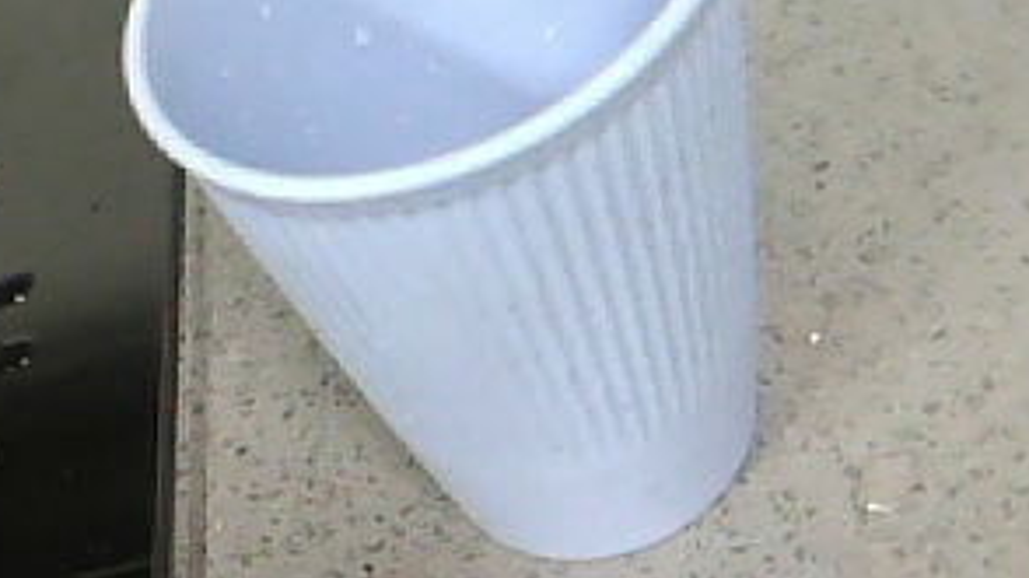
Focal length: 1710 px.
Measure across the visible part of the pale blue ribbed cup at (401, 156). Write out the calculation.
Real size ~ 7.6 cm
Opposite edges: (184, 165), (750, 142)
Size in pixels = sqrt((750 - 184)**2 + (165 - 142)**2) = 566 px
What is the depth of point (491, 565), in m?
0.296
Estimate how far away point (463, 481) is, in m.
0.278
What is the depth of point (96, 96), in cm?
40.0
